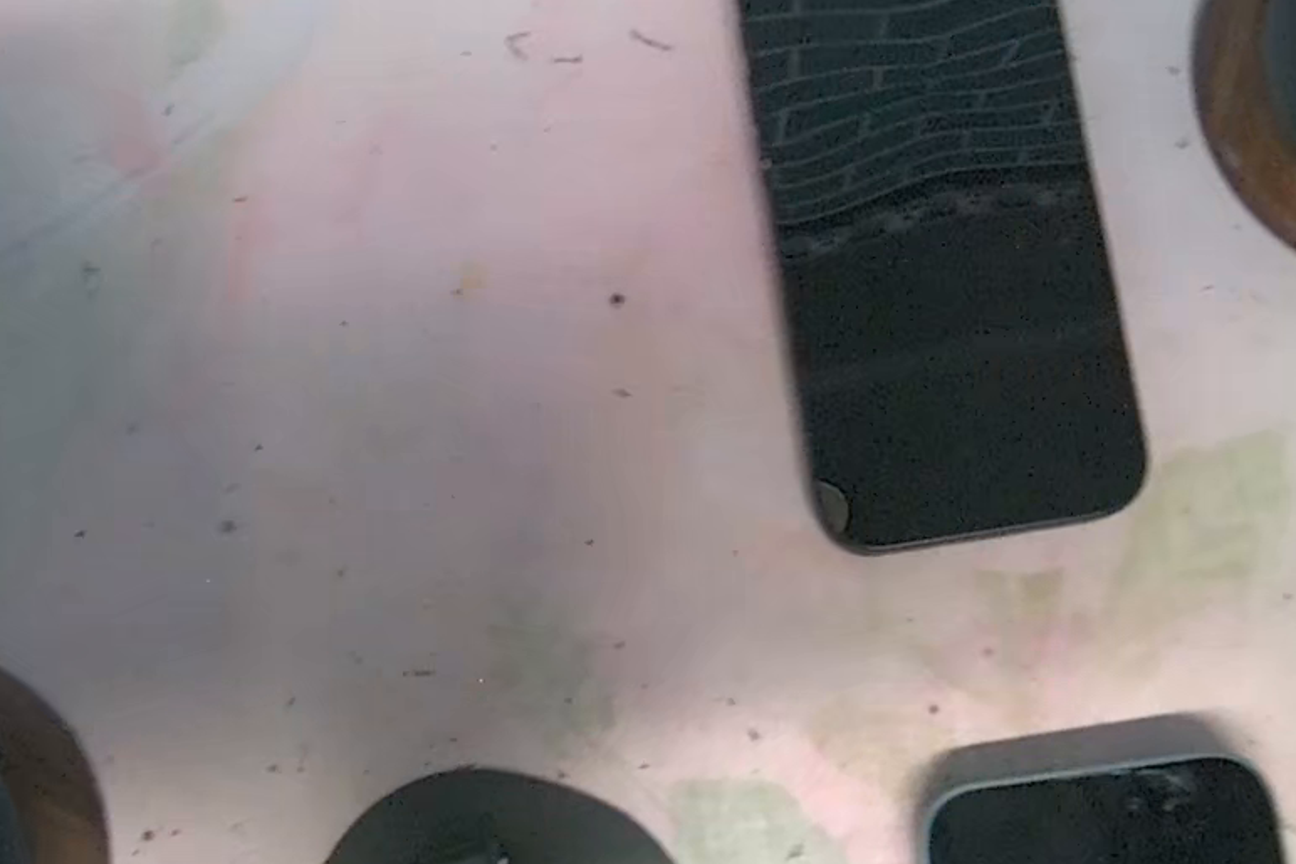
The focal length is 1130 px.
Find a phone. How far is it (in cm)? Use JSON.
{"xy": [954, 334], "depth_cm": 24.4}
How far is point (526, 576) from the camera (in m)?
0.240
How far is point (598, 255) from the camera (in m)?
0.253
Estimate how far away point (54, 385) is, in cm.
24.8
